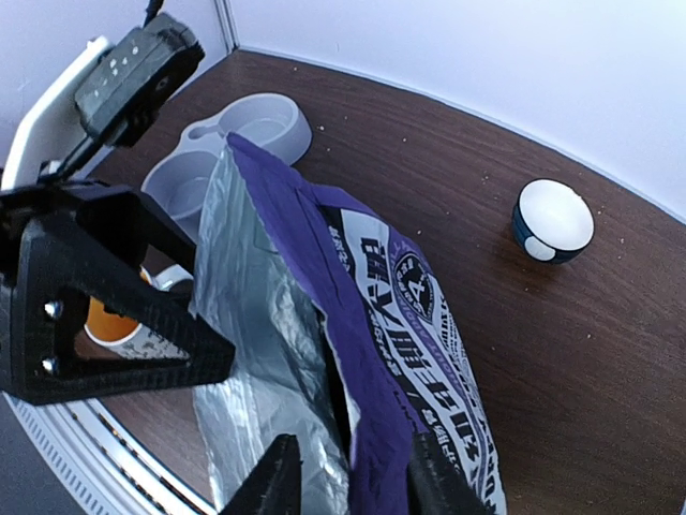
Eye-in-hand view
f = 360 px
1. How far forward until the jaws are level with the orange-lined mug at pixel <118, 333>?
around 0.192 metres
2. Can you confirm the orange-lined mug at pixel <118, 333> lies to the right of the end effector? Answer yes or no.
no
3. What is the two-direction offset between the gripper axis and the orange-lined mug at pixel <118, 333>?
left: 0.236 metres, down: 0.111 metres
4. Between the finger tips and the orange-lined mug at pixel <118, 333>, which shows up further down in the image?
the finger tips
